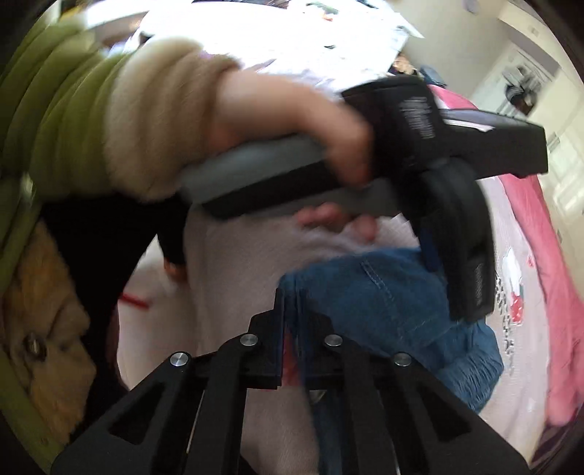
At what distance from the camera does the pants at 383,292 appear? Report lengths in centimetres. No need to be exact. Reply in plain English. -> That's 15 centimetres.
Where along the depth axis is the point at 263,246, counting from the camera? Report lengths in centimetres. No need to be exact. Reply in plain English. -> That's 19 centimetres.
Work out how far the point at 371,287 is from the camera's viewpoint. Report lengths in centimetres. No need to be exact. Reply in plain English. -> About 15 centimetres.
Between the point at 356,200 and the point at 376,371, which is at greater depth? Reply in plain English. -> I think the point at 356,200.
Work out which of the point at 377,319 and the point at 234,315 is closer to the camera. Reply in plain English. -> the point at 377,319
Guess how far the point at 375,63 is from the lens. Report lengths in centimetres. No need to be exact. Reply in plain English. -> Around 118 centimetres.
